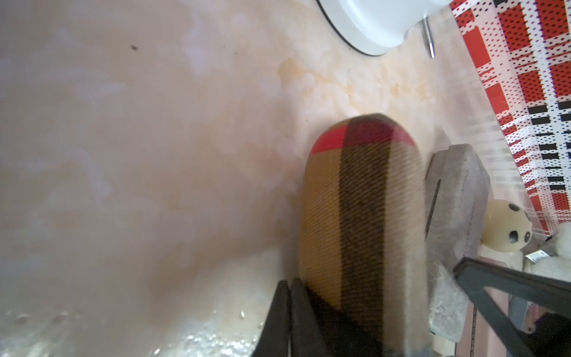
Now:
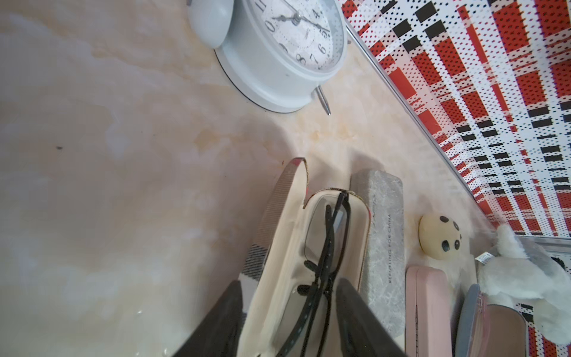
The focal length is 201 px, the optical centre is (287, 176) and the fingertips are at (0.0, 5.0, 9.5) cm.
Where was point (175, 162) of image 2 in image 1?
[256, 92]
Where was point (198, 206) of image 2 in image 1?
[278, 151]
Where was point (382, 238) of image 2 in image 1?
[465, 219]
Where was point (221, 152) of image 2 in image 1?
[304, 91]
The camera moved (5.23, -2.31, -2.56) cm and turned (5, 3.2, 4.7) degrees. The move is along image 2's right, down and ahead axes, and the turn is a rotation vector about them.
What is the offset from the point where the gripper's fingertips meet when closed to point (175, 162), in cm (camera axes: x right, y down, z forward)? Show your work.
In image 1: (256, 92)
Lens distortion: small
Corrected for the turn = (256, 92) rotated by (-5, -3.2, -4.7) degrees = (240, 114)
Disparity in x = 240 - 175 = 65 px
Pixels from centre = 240 - 287 = -47 px
Depth = (focal length × move right - pixels from centre × move ahead) / disparity = (201 × 5.23 - (-47) × (-2.56)) / 65 = (1051.23 - 120.32) / 65 = 930.91 / 65 = 14.3 cm
Right of the camera ≈ -8.1 cm
Down from the camera ≈ -0.9 cm
From the fingertips = (right, down, depth) - fingertips = (-8.1, -0.9, 14.3) - (0.0, 5.0, 9.5) = (-8.1, -5.9, 4.8) cm
Between the fingers? no
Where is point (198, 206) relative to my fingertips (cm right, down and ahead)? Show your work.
In image 1: (278, 151)
Lens distortion: small
Corrected for the turn = (278, 151) rotated by (-5, -3.2, -4.7) degrees = (266, 170)
Disparity in x = 266 - 198 = 68 px
Pixels from centre = 266 - 287 = -21 px
Depth = (focal length × move right - pixels from centre × move ahead) / disparity = (201 × 5.23 - (-21) × (-2.56)) / 68 = (1051.23 - 53.76) / 68 = 997.47 / 68 = 14.7 cm
Right of the camera = (x - centre x) × depth / focal length = (198 - 287) × 14.7 / 201 = -6.5 cm
Down from the camera = (y - centre y) × depth / focal length = (206 - 176) × 14.7 / 201 = 2.2 cm
From the fingertips = (right, down, depth) - fingertips = (-6.5, 2.2, 14.7) - (0.0, 5.0, 9.5) = (-6.5, -2.8, 5.2) cm
Between the fingers? no
